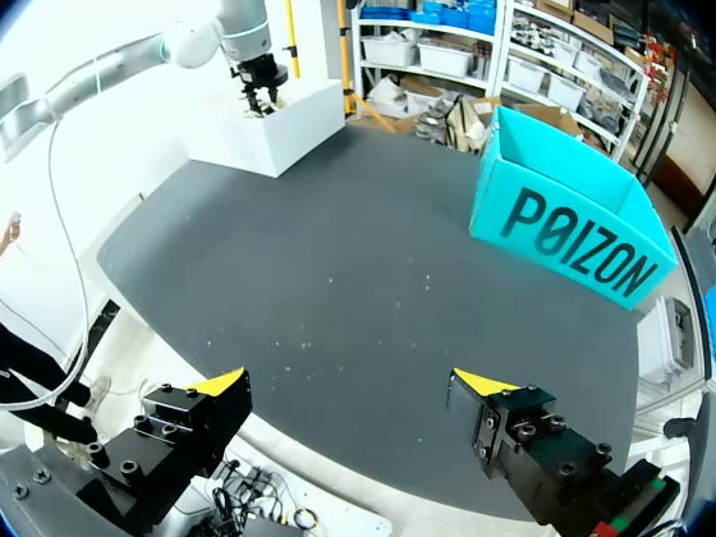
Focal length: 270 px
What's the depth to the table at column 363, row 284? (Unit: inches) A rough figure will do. Approx. 15 inches
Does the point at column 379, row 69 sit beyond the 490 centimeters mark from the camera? No
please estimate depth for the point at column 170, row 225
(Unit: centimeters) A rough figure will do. Approx. 47 centimeters
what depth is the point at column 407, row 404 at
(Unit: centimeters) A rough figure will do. Approx. 28 centimeters
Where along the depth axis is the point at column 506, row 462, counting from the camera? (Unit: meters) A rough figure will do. Approx. 0.06 meters
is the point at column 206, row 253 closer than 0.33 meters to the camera No
